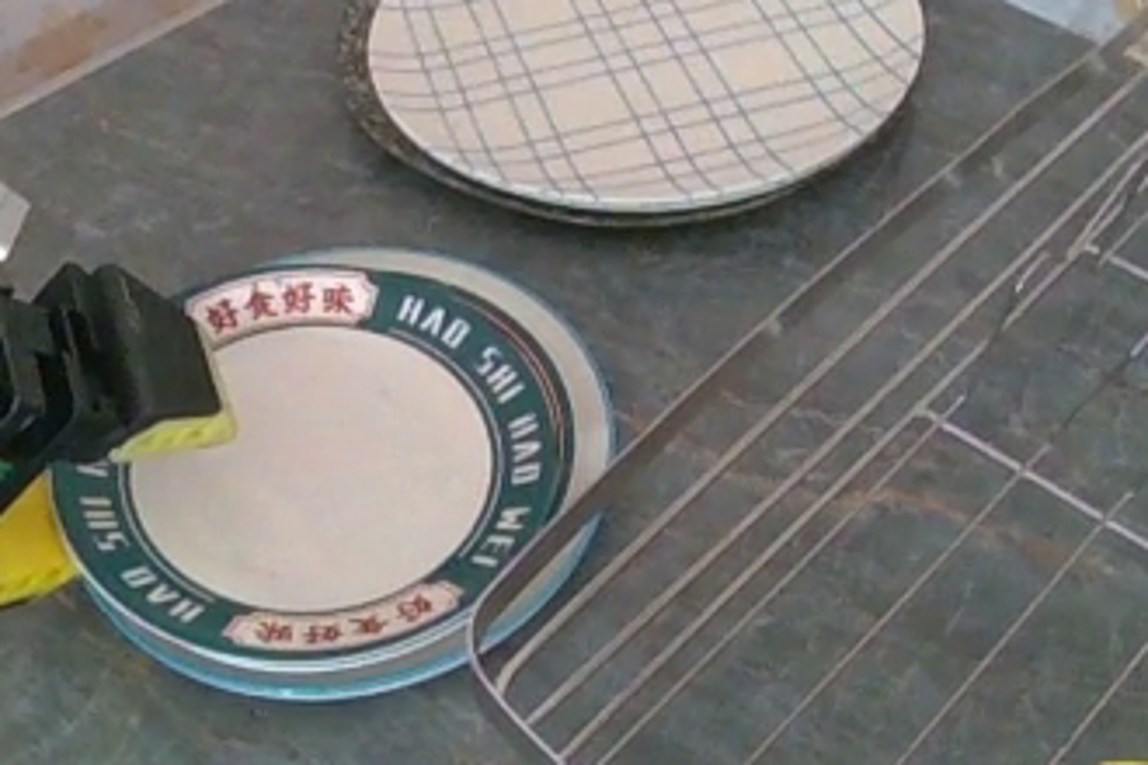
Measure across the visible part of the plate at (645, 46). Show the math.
True size ≈ 25.1 cm
Edge pixels: (363, 50), (920, 50)
Size in the image = 920 - 363 = 557 px
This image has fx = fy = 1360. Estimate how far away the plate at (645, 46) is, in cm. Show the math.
Distance = focal length * true size / size in the image = 1360 * 25.1 / 557 = 61.3 cm
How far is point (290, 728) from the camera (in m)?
0.453
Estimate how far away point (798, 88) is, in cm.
59.7
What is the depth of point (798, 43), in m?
0.619
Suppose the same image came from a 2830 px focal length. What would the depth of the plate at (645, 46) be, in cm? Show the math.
Distance = focal length * true size / size in the image = 2830 * 25.1 / 557 = 127.5 cm
